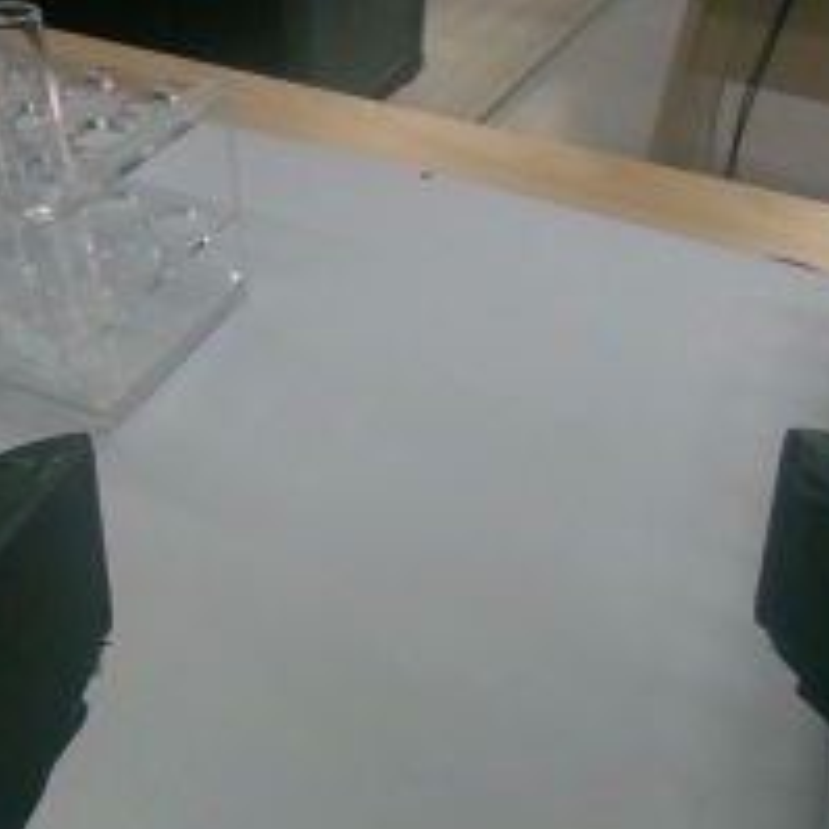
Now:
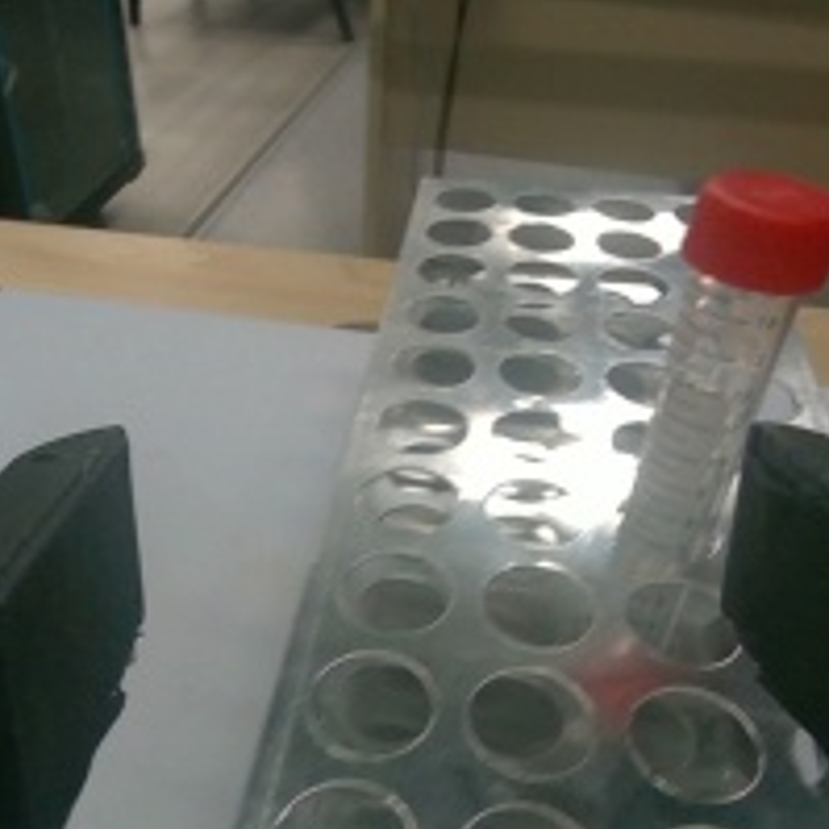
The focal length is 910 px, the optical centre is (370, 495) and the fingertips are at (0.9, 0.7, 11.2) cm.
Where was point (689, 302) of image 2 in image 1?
out of view
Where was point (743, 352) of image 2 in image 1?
out of view
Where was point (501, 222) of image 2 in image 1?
out of view
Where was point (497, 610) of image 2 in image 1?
out of view
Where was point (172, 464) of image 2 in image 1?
[626, 373]
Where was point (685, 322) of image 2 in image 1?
out of view
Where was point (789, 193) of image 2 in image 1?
out of view
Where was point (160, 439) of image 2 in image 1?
[609, 346]
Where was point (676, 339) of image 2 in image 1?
out of view
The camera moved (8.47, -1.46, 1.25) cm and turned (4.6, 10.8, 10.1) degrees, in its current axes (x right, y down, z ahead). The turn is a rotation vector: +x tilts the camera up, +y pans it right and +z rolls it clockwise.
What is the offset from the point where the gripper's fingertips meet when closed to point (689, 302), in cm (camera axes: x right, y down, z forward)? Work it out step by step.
Same point in image 1: out of view, so can't triangulate
Depth ≈ 13.8 cm
Right of the camera = (x − centre x) × depth / focal length = (689 − 370) × 13.8 / 910 = 4.8 cm
Down from the camera = (y − centre y) × depth / focal length = (302 − 495) × 13.8 / 910 = -2.9 cm
From the fingertips = (right, down, depth) − fingertips = (4.8, -2.9, 13.8) − (0.9, 0.7, 11.2) = (3.9, -3.6, 2.6) cm
Between the fingers? no
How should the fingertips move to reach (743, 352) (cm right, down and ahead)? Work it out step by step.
Same point in image 1: out of view, so can't triangulate
Depth ≈ 13.6 cm
Right of the camera = (x − centre x) × depth / focal length = (743 − 370) × 13.6 / 910 = 5.6 cm
Down from the camera = (y − centre y) × depth / focal length = (352 − 495) × 13.6 / 910 = -2.1 cm
From the fingertips = (right, down, depth) − fingertips = (5.6, -2.1, 13.6) − (0.9, 0.7, 11.2) = (4.7, -2.8, 2.4) cm
Between the fingers? no
